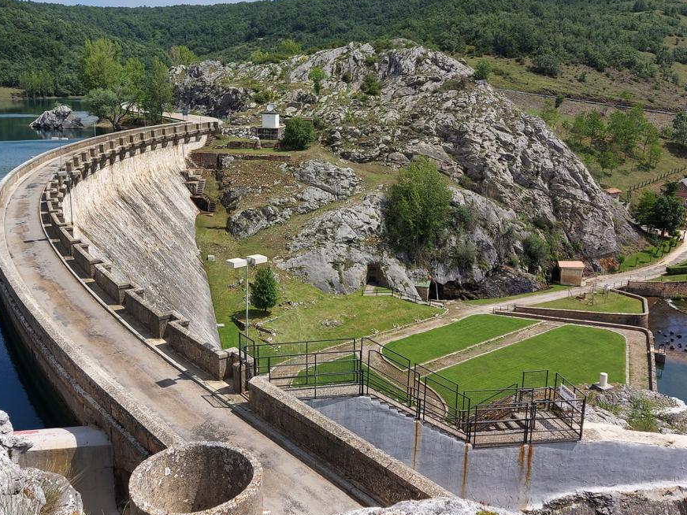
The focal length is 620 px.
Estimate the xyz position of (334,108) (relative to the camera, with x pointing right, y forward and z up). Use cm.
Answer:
(-117, 7653, 1829)

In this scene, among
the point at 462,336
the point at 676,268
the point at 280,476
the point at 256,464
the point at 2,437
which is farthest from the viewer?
the point at 676,268

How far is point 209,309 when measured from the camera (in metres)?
42.9

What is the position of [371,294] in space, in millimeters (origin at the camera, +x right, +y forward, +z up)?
(2194, 49971, -2925)

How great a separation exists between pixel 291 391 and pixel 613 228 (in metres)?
61.5

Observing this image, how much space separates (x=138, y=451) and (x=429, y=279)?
43.3 metres

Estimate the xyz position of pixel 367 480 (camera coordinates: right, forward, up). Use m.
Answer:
(0.56, 14.92, -5.34)

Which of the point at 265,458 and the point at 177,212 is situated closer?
the point at 265,458

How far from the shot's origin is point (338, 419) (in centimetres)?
2205

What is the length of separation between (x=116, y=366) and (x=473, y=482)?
1270 cm

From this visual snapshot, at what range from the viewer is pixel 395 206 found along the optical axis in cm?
5802

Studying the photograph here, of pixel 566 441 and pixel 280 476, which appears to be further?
pixel 566 441

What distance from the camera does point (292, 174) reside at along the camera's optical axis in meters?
61.1

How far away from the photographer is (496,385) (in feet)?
114

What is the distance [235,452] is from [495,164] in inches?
2478

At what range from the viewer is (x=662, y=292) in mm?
63611

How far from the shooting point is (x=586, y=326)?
47.6 meters

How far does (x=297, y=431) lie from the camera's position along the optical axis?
660 inches

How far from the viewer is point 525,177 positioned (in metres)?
69.9

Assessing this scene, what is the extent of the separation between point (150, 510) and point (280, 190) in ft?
171

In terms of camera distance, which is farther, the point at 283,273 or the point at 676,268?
the point at 676,268

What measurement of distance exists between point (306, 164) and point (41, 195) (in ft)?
84.4

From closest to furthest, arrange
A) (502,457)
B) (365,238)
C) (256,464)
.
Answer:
(256,464) → (502,457) → (365,238)
